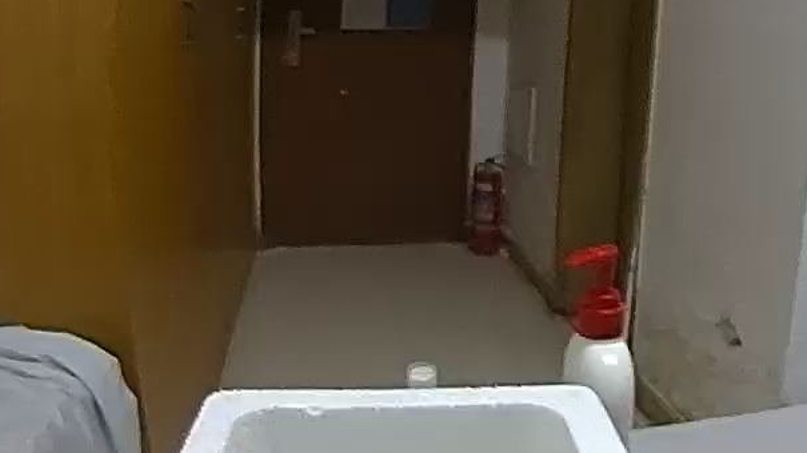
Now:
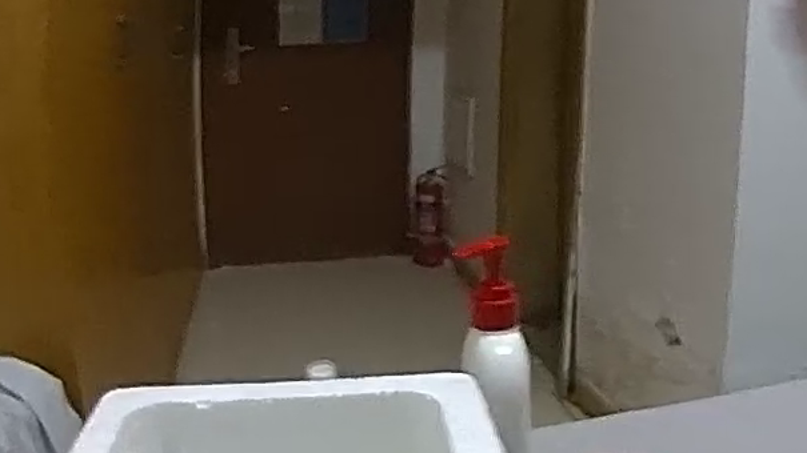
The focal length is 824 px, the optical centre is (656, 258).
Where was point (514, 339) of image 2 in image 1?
[619, 348]
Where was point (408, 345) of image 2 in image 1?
[467, 335]
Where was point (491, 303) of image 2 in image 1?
[599, 311]
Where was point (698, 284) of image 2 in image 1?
[762, 287]
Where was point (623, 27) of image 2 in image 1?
[694, 26]
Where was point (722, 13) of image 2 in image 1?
[797, 17]
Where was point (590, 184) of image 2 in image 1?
[654, 181]
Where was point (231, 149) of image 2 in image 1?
[289, 131]
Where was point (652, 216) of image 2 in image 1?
[718, 216]
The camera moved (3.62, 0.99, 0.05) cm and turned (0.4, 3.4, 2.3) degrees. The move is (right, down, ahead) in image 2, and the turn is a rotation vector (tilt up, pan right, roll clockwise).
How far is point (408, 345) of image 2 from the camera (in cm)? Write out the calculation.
In image 1: (467, 335)
Lens distortion: too large to triangulate
Depth ≈ 284.0 cm
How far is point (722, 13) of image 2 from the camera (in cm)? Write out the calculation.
In image 1: (797, 17)
Lens distortion: too large to triangulate
Depth ≈ 158.5 cm
